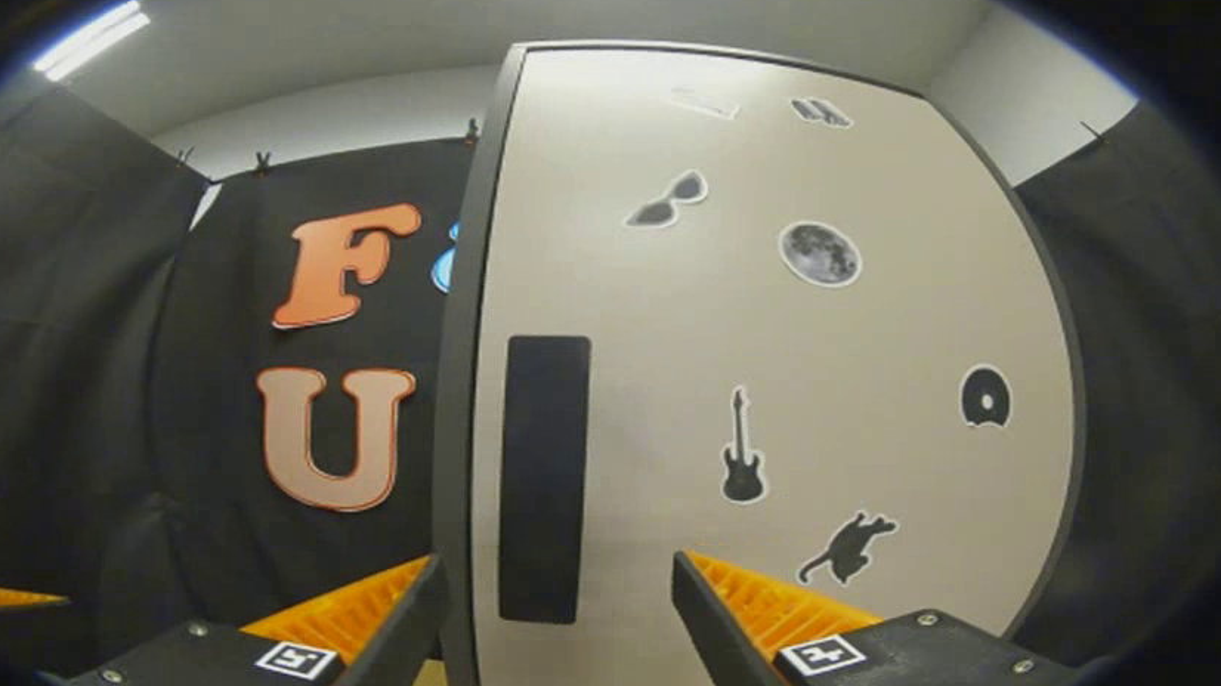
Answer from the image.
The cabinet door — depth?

~20.2 centimeters

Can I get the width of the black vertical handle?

~3.8 centimeters

